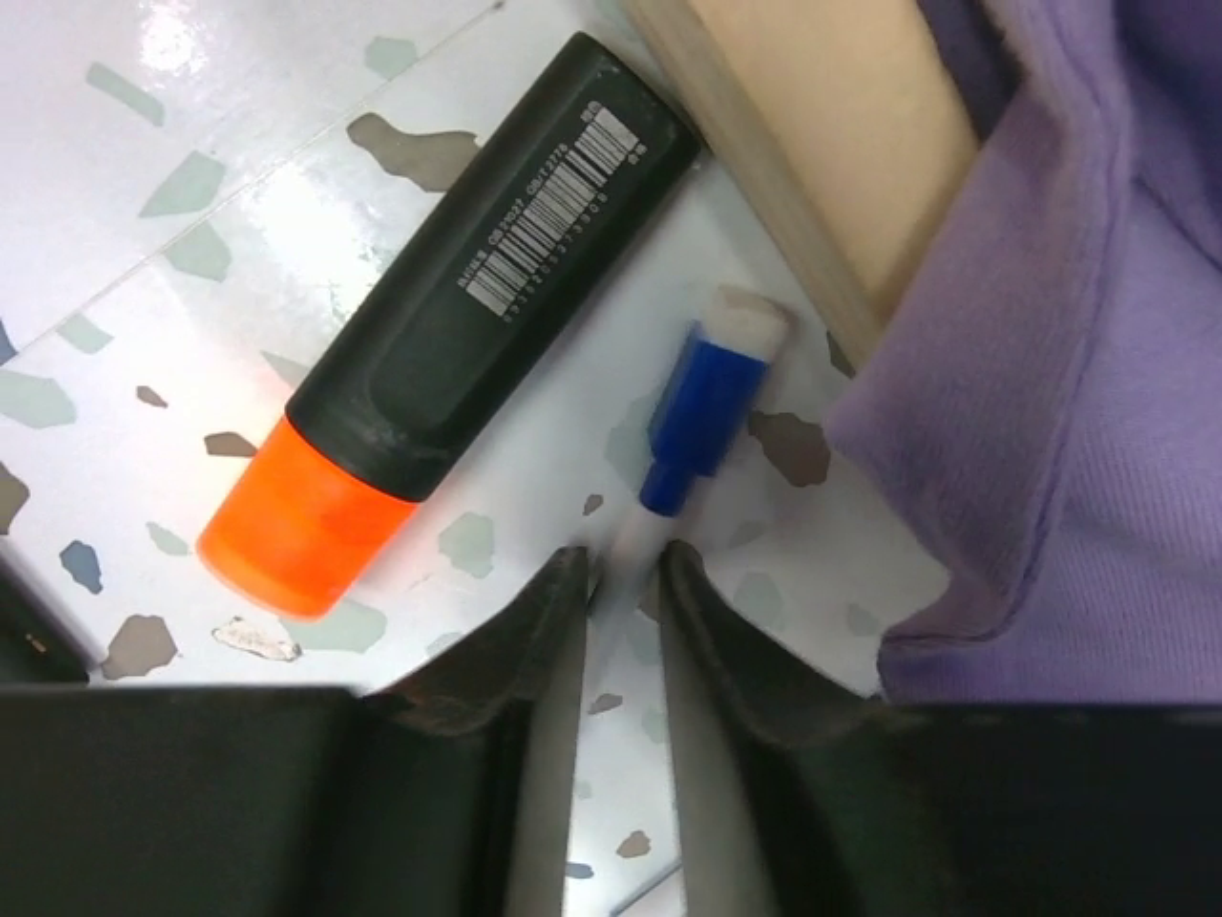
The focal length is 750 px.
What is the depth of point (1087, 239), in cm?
6.0
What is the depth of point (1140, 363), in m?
0.07
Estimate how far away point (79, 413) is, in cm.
12.9
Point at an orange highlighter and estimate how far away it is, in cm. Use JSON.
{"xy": [592, 151], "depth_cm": 10.4}
